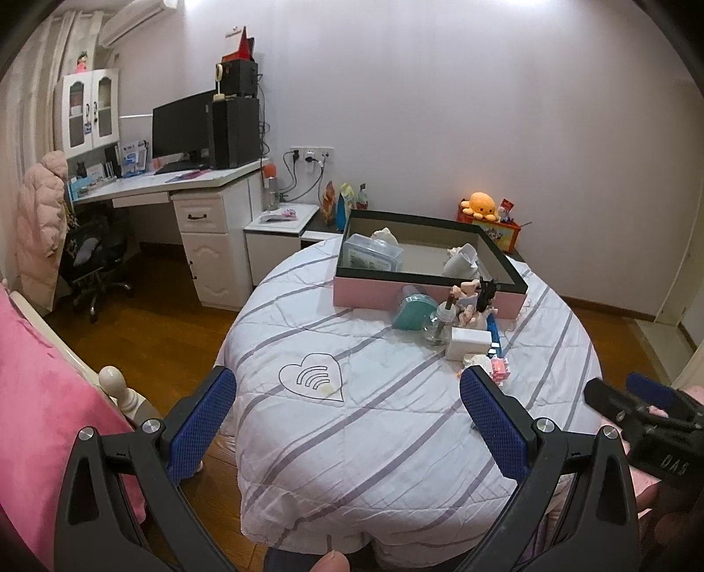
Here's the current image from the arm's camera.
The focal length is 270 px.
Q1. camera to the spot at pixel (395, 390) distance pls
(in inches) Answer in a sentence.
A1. Looking through the camera, the spot at pixel (395, 390) is about 10in away.

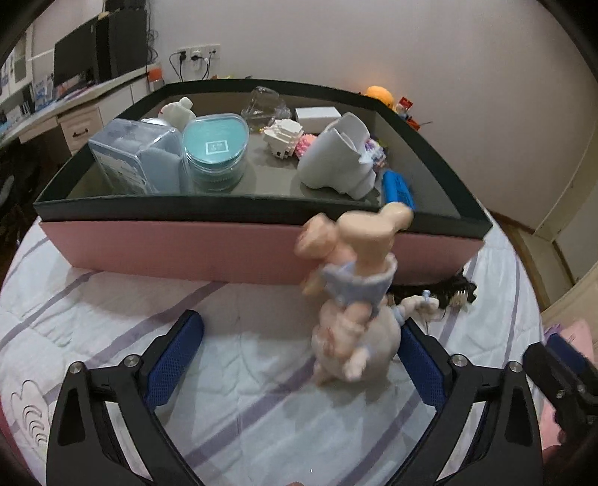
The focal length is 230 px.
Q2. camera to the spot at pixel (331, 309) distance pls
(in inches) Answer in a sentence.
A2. Looking through the camera, the spot at pixel (331, 309) is about 3in away.

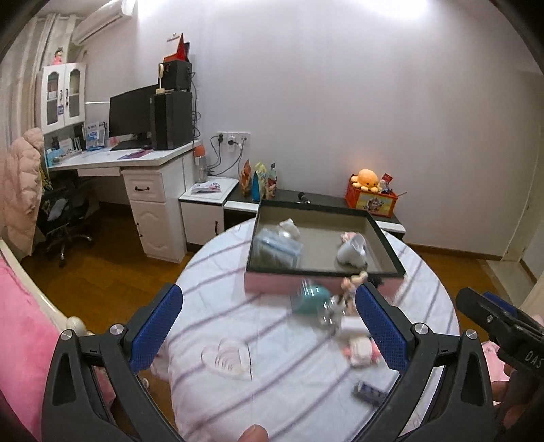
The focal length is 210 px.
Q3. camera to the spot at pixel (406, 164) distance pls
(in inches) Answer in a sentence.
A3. Looking through the camera, the spot at pixel (406, 164) is about 51in away.

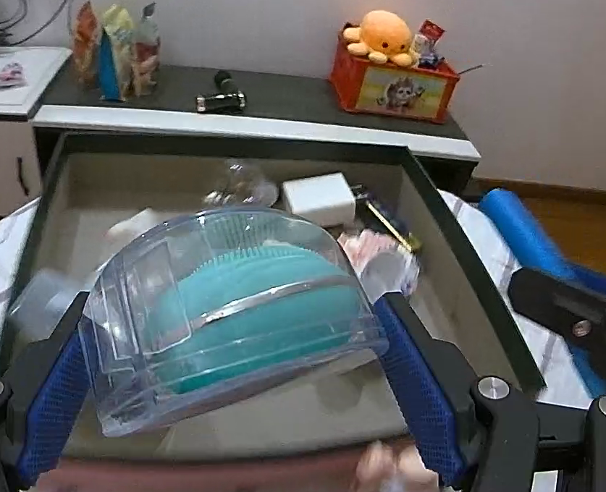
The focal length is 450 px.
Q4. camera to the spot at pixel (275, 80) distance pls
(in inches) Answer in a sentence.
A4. Looking through the camera, the spot at pixel (275, 80) is about 49in away.

